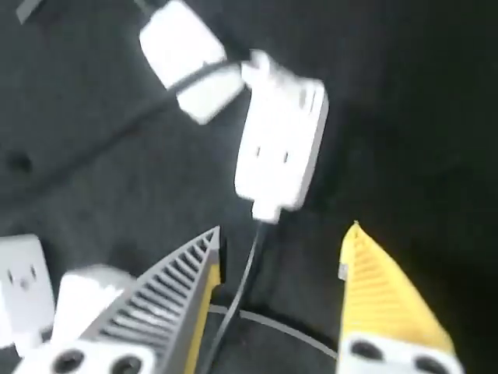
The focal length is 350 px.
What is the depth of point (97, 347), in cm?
7.3
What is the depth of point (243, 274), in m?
0.159
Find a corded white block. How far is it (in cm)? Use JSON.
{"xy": [89, 288], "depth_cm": 15.5}
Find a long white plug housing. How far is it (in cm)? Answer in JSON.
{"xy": [288, 112], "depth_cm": 13.7}
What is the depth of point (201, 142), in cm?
17.3
